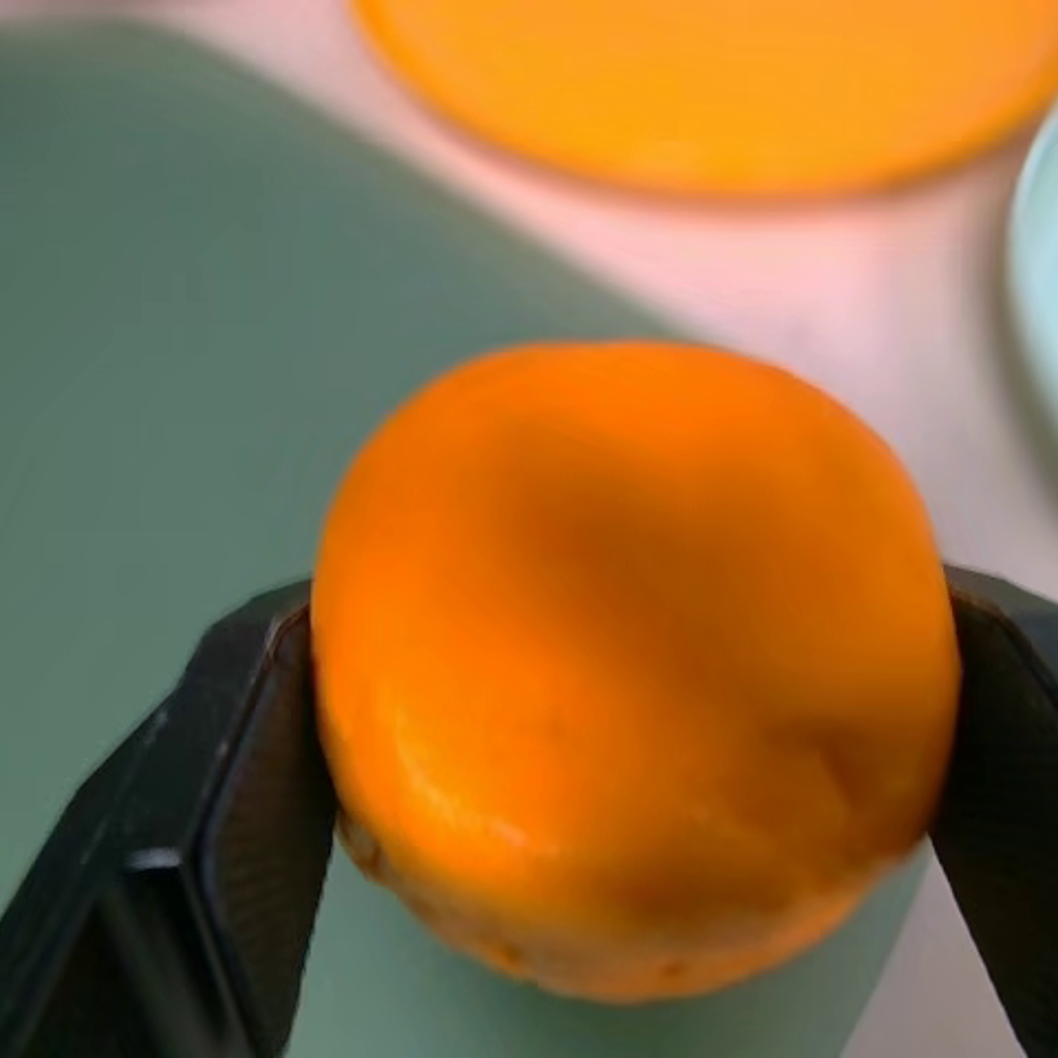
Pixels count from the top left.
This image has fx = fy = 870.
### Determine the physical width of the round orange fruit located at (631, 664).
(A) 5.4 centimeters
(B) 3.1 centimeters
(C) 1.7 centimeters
(A) 5.4 centimeters

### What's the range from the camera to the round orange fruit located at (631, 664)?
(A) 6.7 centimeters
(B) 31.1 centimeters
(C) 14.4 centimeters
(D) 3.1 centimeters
(A) 6.7 centimeters

